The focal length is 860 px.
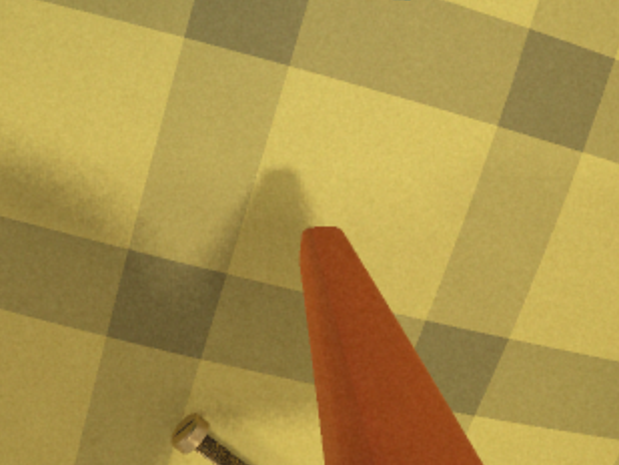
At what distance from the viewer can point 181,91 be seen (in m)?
0.14

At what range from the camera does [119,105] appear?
13.5 cm

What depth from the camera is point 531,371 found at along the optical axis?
16.3 centimetres

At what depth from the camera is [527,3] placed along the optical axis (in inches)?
5.40

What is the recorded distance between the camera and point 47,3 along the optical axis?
128 millimetres

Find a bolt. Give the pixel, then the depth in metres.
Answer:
(213, 451), 0.154 metres

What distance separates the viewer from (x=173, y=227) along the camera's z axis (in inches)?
5.65
